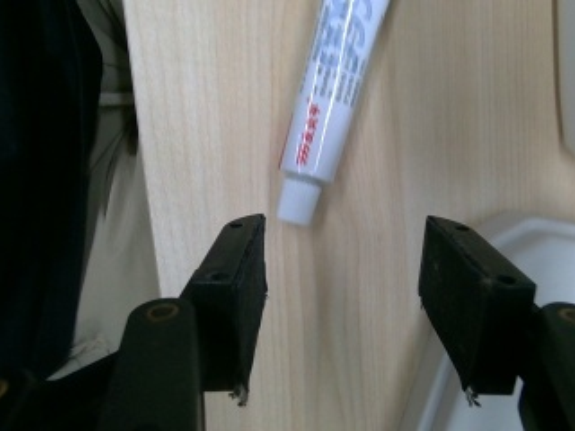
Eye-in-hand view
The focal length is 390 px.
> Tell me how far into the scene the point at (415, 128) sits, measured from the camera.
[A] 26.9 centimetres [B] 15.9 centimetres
B
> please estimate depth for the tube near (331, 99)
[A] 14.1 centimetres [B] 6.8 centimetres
A
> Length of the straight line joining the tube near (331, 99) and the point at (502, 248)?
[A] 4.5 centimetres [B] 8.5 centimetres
B
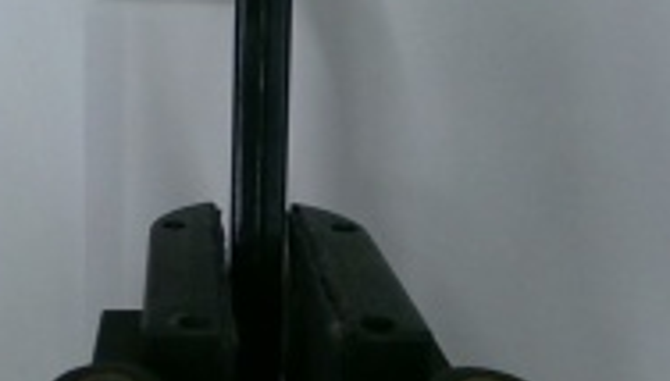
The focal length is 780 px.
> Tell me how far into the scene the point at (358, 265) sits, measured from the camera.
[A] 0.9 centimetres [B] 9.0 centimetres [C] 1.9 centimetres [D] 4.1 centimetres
B
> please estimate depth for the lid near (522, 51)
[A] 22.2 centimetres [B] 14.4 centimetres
B
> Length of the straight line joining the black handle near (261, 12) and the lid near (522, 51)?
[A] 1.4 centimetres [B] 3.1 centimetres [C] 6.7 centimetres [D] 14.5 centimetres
C
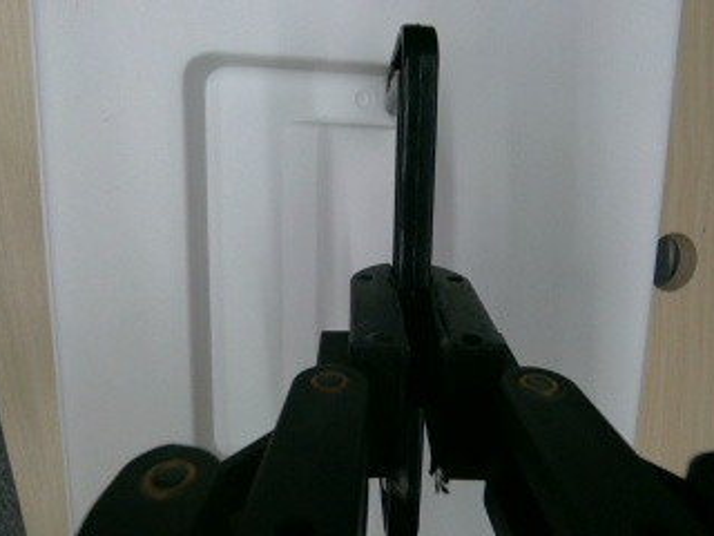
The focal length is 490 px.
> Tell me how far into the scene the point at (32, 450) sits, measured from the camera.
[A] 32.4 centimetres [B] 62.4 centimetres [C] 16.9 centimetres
A
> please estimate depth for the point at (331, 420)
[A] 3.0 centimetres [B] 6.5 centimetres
B
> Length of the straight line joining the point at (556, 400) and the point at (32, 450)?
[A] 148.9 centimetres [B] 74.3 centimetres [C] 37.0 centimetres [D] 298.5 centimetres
C
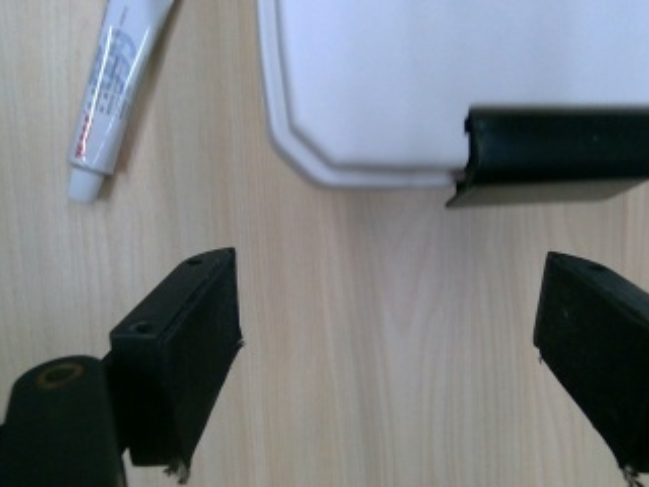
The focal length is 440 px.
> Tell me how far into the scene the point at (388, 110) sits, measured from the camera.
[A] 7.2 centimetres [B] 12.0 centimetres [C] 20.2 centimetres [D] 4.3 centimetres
B
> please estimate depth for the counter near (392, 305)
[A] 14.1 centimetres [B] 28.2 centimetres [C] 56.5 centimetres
B
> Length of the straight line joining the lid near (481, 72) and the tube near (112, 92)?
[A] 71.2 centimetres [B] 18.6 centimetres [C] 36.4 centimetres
B
